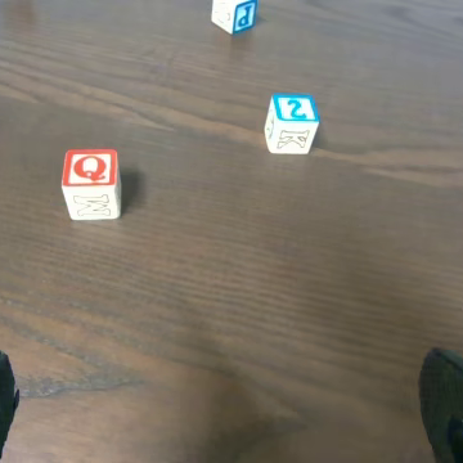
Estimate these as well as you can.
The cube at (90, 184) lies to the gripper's left.
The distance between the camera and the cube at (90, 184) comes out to 9.2 inches.
